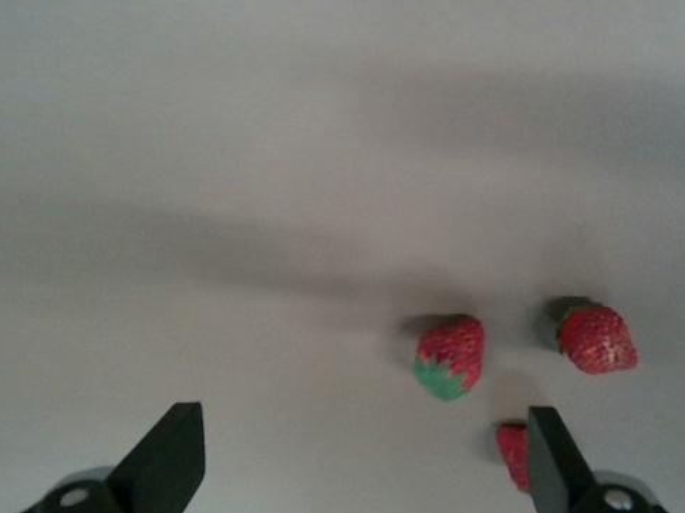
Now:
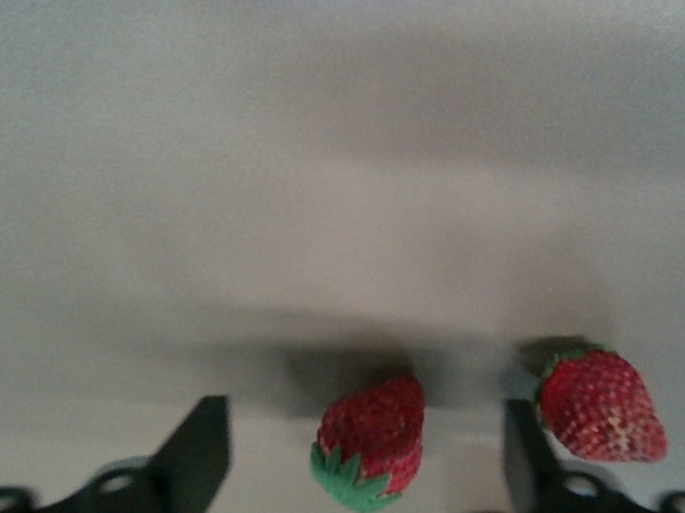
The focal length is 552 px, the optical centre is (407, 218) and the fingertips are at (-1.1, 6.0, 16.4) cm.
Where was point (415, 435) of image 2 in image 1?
[480, 354]
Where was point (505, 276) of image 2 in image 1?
[541, 253]
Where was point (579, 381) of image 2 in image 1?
[585, 321]
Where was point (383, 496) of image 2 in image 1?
[460, 388]
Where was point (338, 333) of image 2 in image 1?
[431, 287]
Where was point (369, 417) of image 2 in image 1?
[453, 341]
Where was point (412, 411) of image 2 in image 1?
[479, 339]
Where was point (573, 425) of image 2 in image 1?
[581, 347]
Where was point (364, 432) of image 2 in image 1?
[450, 349]
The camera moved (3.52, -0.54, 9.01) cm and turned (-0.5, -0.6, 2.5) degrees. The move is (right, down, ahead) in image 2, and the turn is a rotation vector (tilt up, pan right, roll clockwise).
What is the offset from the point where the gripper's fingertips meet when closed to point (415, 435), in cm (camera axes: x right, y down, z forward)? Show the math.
In image 1: (480, 354)
Lens distortion: small
Corrected for the turn = (480, 354) rotated by (0.5, 0.6, -2.5) degrees = (491, 346)
Shift in y = 346 - 435 = -89 px
Pixels from centre = 346 - 218 = 128 px
Depth = (focal length * move down - pixels from centre * move ahead) / shift = (552 * (-0.54) - 128 * 9.01) / (-89) = (-298.08 - 1153.28) / (-89) = -1451.36 / (-89) = 16.3 cm
Right of the camera = (x - centre x) * depth / focal length = (415 - 407) * 16.3 / 552 = 0.2 cm
Down from the camera = (y - centre y) * depth / focal length = (435 - 218) * 16.3 / 552 = 6.4 cm
Offset = (right, down, depth) - fingertips = (0.2, 6.4, 16.3) - (-1.1, 6.0, 16.4) = (1.3, 0.4, -0.1) cm
Between the fingers? yes
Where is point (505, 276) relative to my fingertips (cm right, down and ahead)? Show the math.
In image 1: (541, 253)
Lens distortion: small
Corrected for the turn = (541, 253) rotated by (0.5, 0.6, -2.5) degrees = (548, 242)
Shift in x = 548 - 505 = 43 px
Pixels from centre = 548 - 407 = 141 px
Depth = (focal length * move right - pixels from centre * move ahead) / shift = (552 * 3.52 - 141 * 9.01) / 43 = (1943.04 - 1270.41) / 43 = 672.63 / 43 = 15.6 cm
Right of the camera = (x - centre x) * depth / focal length = (505 - 407) * 15.6 / 552 = 2.8 cm
Down from the camera = (y - centre y) * depth / focal length = (276 - 218) * 15.6 / 552 = 1.6 cm
Offset = (right, down, depth) - fingertips = (2.8, 1.6, 15.6) - (-1.1, 6.0, 16.4) = (3.9, -4.4, -0.8) cm
Between the fingers? no
